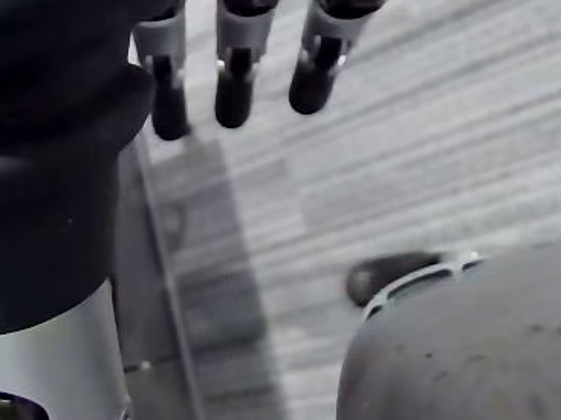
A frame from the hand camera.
Need depth of the surface at (14, 286) from the camera. Use cm.
about 5.2 centimetres
For this image, determine the depth of the surface at (75, 264). Use cm.
about 5.7 centimetres
Tell me which of the surface at (178, 67) and the surface at (97, 374) sits nearer to the lens.
the surface at (97, 374)
Say which is nearer to the lens: the surface at (398, 413) or the surface at (483, 11).
the surface at (398, 413)
Let me check the distance from the surface at (483, 11) to the surface at (14, 286). Use cm.
about 65.5 centimetres
what is distance of the surface at (314, 124) to the camera
Use cm.
about 64.5 centimetres
How far do you reckon the surface at (97, 374) is from the surface at (314, 124)? Use cm.
about 60.0 centimetres
